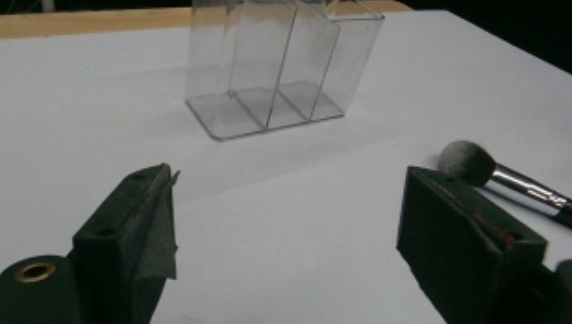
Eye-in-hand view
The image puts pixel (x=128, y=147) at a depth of 26 cm.
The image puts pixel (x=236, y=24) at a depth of 23 cm.
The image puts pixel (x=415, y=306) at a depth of 22 cm.
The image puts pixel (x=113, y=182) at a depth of 23 cm.
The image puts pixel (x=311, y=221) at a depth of 25 cm.
